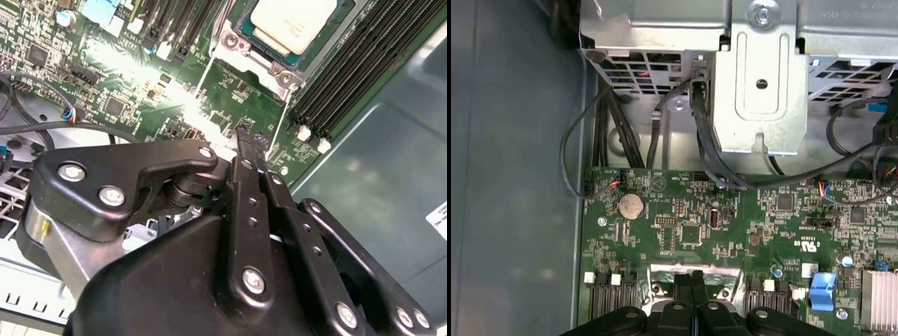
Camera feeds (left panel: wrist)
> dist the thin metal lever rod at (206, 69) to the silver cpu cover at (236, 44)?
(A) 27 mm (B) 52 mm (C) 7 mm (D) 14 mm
A
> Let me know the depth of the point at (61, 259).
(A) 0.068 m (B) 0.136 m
A
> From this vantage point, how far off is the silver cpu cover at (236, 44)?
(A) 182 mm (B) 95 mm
A
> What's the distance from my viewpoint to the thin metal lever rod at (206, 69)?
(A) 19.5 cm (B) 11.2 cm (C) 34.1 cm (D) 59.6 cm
A
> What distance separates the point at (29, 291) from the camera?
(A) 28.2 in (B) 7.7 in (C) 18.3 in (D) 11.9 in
B
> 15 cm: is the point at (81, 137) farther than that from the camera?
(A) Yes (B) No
A
